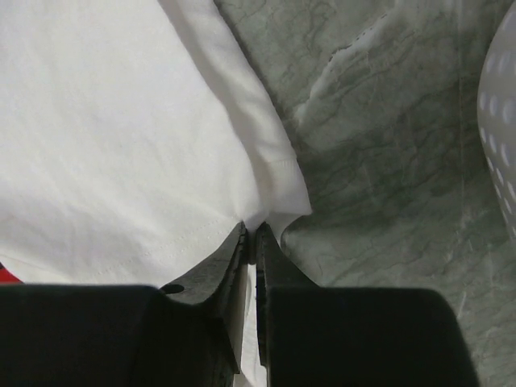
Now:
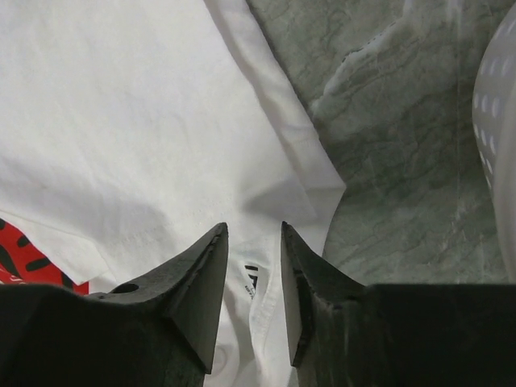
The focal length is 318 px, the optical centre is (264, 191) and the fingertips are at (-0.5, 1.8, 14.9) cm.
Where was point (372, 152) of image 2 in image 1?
[367, 159]
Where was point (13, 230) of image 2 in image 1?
out of view
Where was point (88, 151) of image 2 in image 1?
[57, 178]
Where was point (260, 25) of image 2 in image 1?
[231, 27]
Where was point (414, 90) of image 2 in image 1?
[411, 90]
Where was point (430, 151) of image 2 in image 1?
[430, 156]
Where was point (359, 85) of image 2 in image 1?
[350, 86]
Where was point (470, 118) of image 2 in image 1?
[475, 119]
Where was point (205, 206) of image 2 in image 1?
[187, 232]
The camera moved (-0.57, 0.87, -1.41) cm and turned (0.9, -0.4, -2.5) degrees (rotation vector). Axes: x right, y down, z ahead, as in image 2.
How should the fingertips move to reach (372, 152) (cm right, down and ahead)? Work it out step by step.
Match in image 1: (367, 159)
Lens distortion: small
Corrected for the turn = (367, 159) rotated by (-0.9, 0.4, 2.5) degrees = (371, 169)
Disparity in y = 169 - 152 = 17 px
Pixels from centre = 169 - 191 = -22 px
Depth = (focal length × move down - pixels from centre × move ahead) / disparity = (318 × 0.87 - (-22) × (-1.41)) / 17 = (276.66 - 31.02) / 17 = 245.64 / 17 = 14.4 cm
Right of the camera = (x - centre x) × depth / focal length = (372 - 264) × 14.4 / 318 = 4.9 cm
Down from the camera = (y - centre y) × depth / focal length = (152 - 191) × 14.4 / 318 = -1.8 cm
Offset = (right, down, depth) - fingertips = (4.9, -1.8, 14.4) - (-0.5, 1.8, 14.9) = (5.4, -3.6, -0.5) cm
If I closed now, would that point be between the fingertips? no
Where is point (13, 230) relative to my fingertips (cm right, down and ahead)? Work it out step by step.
Match in image 1: out of view, so can't triangulate
Depth ≈ 20.7 cm
Right of the camera ≈ -16.6 cm
Down from the camera ≈ 2.5 cm
Offset = (right, down, depth) - fingertips = (-16.6, 2.5, 20.7) - (-0.5, 1.8, 14.9) = (-16.1, 0.7, 5.8) cm
If I closed now, would that point be between the fingertips? no
